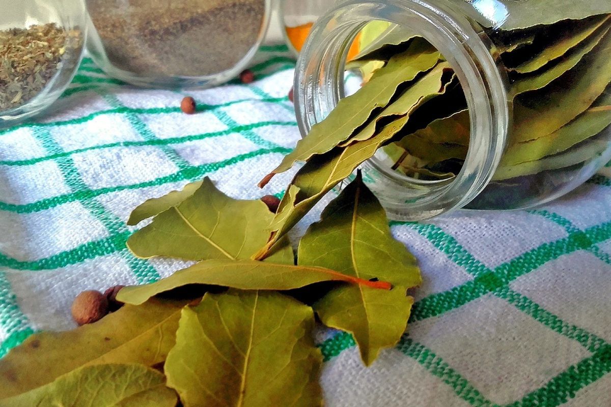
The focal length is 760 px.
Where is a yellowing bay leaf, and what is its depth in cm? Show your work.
Location: (241, 279)
Endpoints: (118, 293), (386, 282)
Apparent span = sqrt((386 - 118)^2 + (293 - 282)^2) = 268 px
Physical span ≈ 5.8 cm
Distance = focal length * physical span / apparent span = 760 * 5.8 / 268 = 16.4 cm
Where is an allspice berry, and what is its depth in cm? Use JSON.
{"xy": [89, 307], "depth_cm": 16.6}
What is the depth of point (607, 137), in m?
0.201
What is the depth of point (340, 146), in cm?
19.3
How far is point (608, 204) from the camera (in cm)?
21.8
